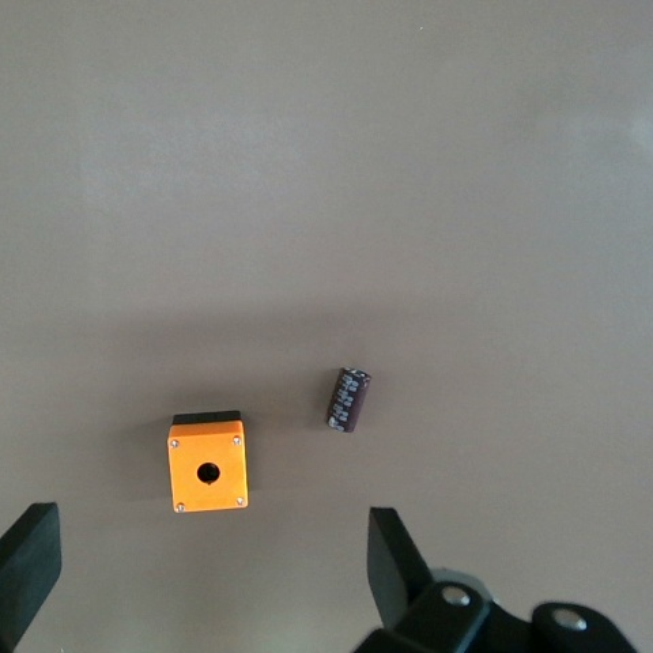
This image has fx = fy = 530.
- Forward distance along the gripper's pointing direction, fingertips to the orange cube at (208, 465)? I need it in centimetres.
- About 35.1 cm, forward only.
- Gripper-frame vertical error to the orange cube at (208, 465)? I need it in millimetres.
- You'd move 119 mm down.
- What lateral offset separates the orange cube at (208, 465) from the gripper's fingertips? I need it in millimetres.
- Around 31 mm to the left.
